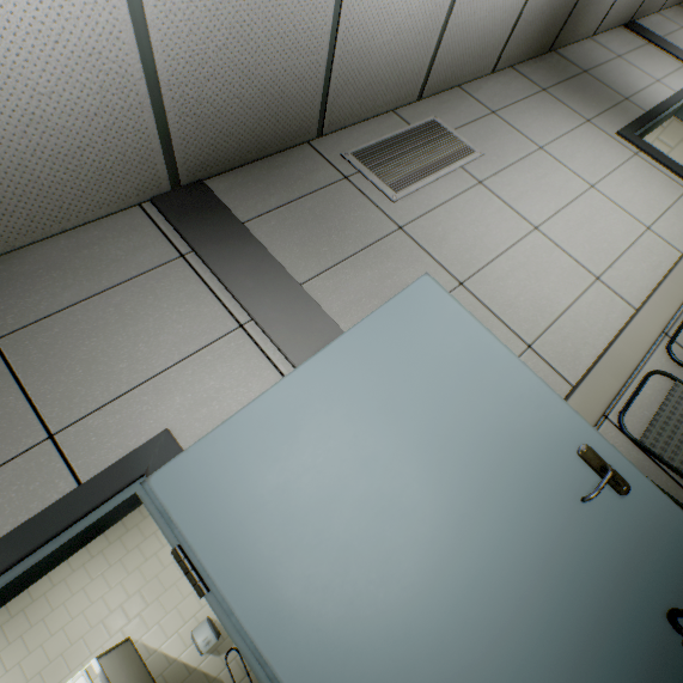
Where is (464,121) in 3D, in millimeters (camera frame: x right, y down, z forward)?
(946, -1689, 2965)

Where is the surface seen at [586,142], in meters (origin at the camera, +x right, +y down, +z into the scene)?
(2.01, -1.62, 3.16)

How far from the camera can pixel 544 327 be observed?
209 centimetres

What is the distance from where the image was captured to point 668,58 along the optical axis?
4.47 metres

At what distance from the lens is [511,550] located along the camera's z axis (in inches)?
52.4

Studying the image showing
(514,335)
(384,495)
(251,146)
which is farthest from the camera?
(251,146)

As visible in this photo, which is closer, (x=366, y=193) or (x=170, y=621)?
(x=366, y=193)

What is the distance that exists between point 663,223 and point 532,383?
2188 mm

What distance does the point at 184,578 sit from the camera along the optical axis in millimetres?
5309

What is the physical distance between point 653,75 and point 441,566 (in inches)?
215

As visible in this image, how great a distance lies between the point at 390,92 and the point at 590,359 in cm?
215

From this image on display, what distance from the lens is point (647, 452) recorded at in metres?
1.74

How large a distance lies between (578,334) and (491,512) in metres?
1.25

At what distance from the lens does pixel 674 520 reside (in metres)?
1.45

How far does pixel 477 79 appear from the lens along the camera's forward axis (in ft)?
10.9

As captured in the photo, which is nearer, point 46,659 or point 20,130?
point 20,130

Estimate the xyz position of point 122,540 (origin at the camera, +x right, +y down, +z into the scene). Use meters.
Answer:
(-3.11, 2.82, 5.39)

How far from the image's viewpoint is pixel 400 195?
237 cm

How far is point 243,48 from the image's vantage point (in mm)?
1744

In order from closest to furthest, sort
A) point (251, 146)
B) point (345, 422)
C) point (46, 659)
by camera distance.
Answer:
point (345, 422) → point (251, 146) → point (46, 659)

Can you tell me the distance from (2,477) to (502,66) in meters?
4.45

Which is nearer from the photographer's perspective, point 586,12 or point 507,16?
point 507,16

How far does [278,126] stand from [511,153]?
1.77m
